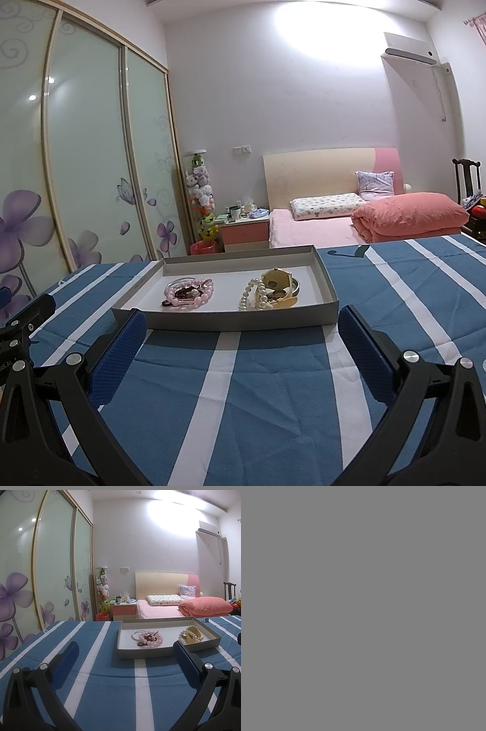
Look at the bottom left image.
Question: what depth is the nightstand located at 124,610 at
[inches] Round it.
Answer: About 82 in from the camera.

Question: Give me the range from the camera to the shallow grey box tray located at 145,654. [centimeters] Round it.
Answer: The depth is 26 cm.

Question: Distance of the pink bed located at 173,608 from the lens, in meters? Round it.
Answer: It's about 1.65 m away.

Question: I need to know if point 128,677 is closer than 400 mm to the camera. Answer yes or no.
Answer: yes

